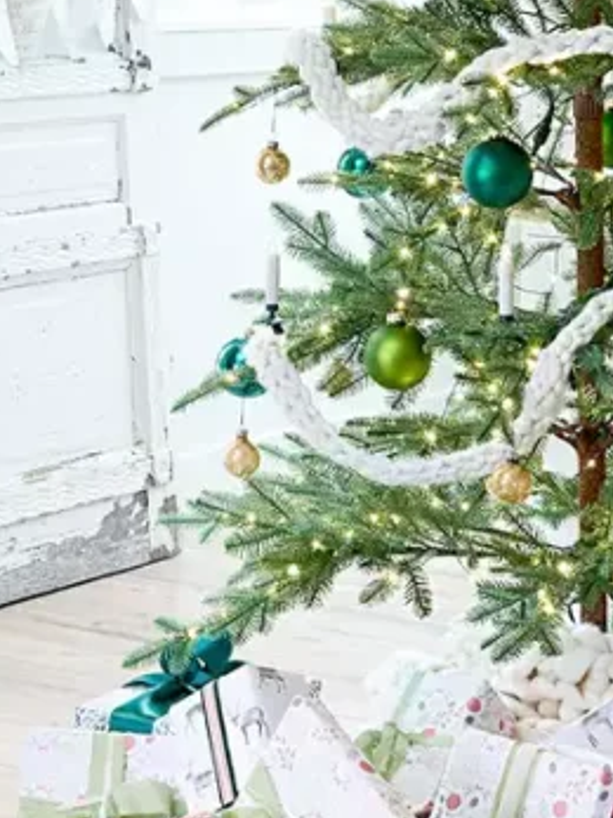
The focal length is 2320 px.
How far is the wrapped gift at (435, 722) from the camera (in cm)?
249.2
